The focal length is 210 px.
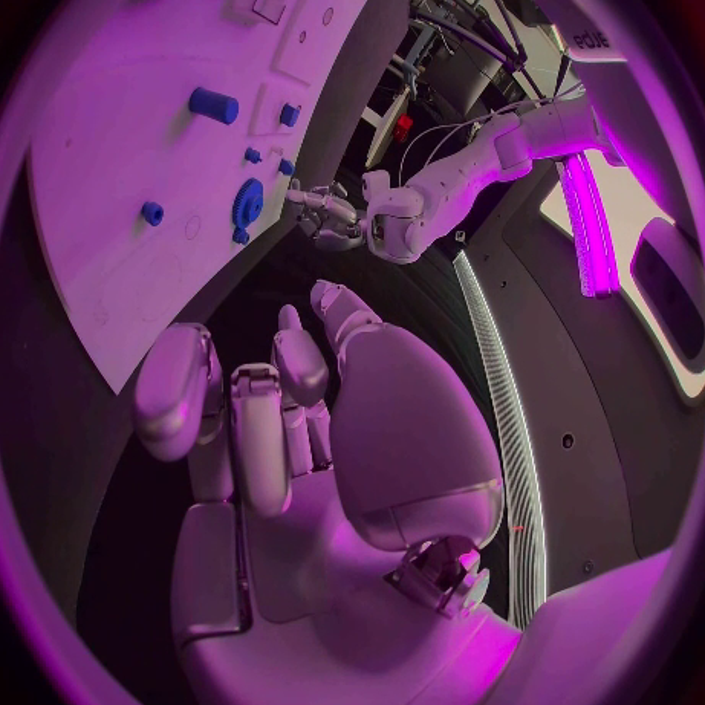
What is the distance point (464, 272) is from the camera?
7.652 ft

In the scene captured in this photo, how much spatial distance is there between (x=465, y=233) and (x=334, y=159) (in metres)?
2.670

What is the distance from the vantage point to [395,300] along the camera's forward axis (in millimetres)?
1251

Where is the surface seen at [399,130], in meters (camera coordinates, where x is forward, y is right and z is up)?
(1.402, 0.435, 1.573)

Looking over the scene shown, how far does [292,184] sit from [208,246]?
9.23 inches

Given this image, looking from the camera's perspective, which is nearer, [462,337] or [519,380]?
[519,380]

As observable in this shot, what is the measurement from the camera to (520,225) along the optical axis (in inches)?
66.15

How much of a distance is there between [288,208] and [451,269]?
2.542m

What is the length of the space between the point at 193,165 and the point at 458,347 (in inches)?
64.39

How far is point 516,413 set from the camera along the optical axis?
3.909 feet

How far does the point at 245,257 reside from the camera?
342 millimetres

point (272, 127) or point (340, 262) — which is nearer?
point (272, 127)

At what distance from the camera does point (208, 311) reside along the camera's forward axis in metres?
0.291

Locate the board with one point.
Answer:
[123,182]

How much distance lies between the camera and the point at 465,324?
1.769 m

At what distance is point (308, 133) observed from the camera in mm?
291

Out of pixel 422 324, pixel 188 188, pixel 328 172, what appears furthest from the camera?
pixel 422 324

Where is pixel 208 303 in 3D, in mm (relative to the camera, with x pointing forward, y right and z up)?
(282, -232, 63)
